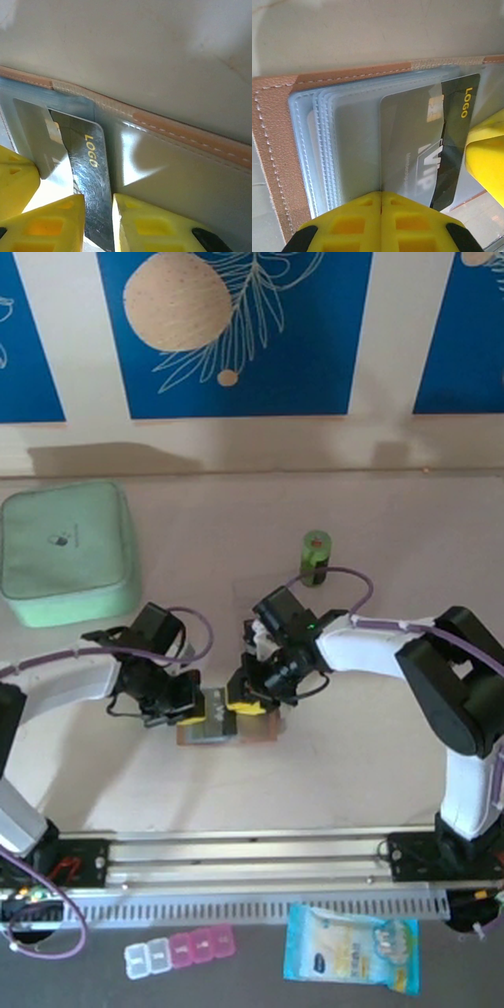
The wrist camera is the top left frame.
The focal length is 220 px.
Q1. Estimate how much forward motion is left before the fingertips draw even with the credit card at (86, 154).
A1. 0.6 centimetres

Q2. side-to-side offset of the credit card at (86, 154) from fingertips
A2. 0.5 centimetres to the left

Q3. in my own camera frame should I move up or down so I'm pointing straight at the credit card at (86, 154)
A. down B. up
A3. B

